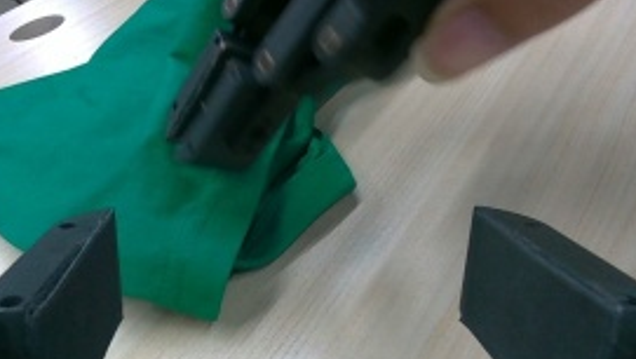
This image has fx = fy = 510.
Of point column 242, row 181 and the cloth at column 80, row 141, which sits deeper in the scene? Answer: cloth at column 80, row 141
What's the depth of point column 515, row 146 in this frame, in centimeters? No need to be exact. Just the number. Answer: 22
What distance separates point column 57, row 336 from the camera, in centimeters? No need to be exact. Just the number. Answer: 7
